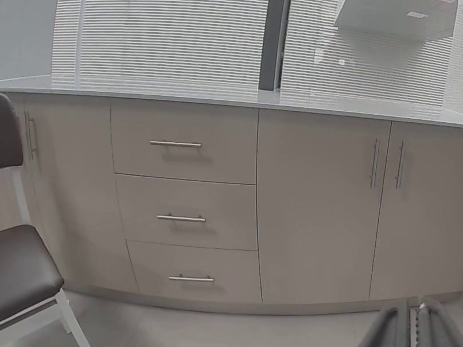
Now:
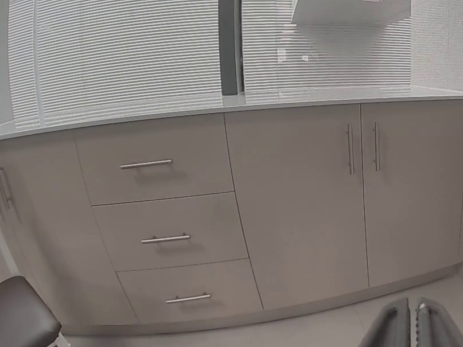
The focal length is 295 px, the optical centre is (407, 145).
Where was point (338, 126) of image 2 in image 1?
[366, 138]
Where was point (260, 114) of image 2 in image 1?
[294, 115]
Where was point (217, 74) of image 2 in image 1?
[256, 66]
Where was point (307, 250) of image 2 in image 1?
[316, 253]
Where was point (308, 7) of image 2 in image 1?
[352, 13]
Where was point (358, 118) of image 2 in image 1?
[387, 133]
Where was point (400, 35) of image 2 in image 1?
[438, 55]
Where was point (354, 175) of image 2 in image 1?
[374, 187]
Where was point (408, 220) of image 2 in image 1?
[418, 239]
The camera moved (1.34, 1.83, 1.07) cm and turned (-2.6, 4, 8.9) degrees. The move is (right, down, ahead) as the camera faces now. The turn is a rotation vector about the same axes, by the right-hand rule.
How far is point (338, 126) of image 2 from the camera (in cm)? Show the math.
In image 1: (366, 138)
Lens distortion: small
Corrected for the turn = (366, 138) rotated by (2.6, -4, -8.9) degrees = (343, 133)
Parallax in y = 133 - 126 = 7 px, too small to triangulate
Estimated depth ≈ 82.0 cm
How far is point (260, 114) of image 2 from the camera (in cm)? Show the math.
In image 1: (294, 115)
Lens distortion: too large to triangulate
Estimated depth ≈ 72.6 cm
